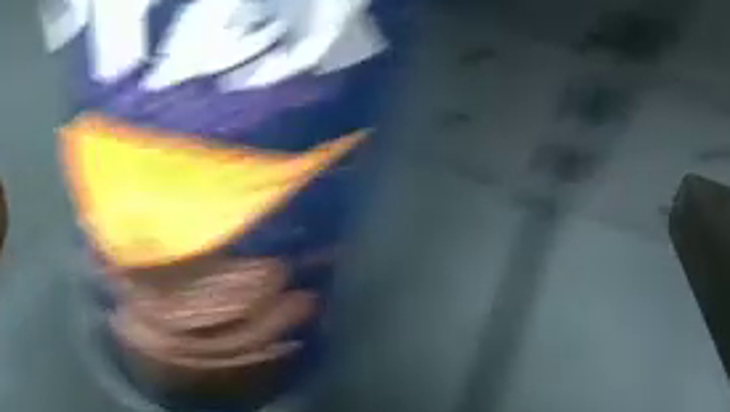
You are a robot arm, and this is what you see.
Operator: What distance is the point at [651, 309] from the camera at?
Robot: 247 millimetres
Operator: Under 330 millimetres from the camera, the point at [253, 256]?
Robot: Yes
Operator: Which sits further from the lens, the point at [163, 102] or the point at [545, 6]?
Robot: The point at [545, 6]
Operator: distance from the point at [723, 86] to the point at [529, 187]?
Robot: 59 millimetres
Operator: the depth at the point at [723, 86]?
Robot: 205 millimetres
